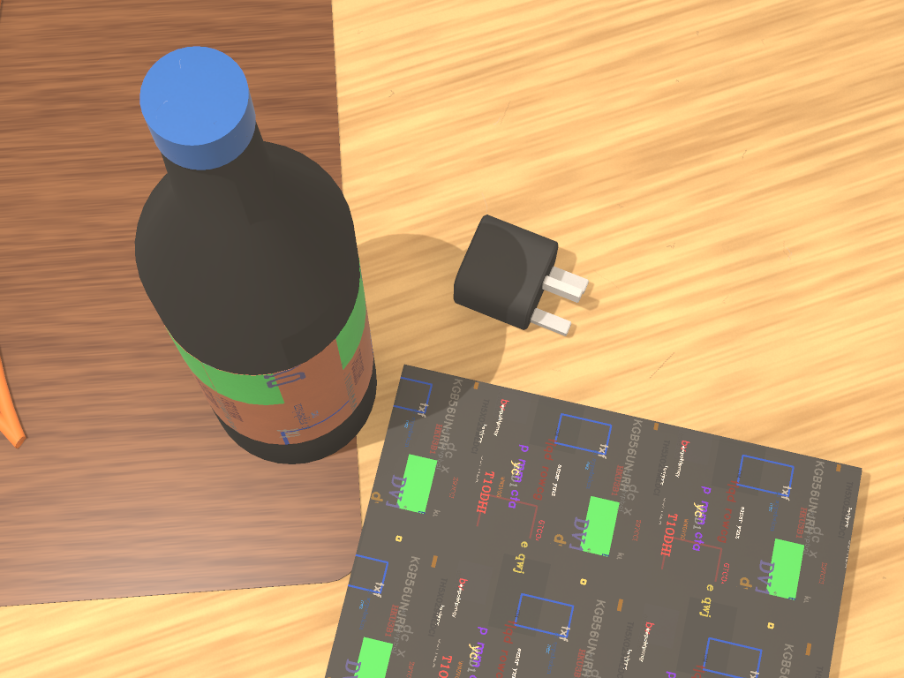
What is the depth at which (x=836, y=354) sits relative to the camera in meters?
0.729

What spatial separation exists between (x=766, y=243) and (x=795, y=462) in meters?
0.111

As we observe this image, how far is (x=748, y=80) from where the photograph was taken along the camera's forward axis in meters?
0.769

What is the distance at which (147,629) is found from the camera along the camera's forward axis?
2.266ft

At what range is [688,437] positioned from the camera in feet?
2.294

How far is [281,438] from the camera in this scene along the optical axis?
66.1 cm

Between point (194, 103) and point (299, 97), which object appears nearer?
point (194, 103)

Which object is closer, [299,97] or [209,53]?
[209,53]

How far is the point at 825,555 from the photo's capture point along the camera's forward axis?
26.93 inches

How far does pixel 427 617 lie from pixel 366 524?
48 mm

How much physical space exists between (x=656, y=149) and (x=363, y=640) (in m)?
0.273

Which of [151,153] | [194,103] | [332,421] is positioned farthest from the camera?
[151,153]

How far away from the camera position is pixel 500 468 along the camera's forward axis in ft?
2.279

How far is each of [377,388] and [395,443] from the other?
36mm

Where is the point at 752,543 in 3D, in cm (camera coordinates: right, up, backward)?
(13.1, -8.9, -68.5)

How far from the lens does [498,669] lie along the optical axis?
0.669 meters

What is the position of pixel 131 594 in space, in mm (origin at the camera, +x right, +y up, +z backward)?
(-141, -113, -693)
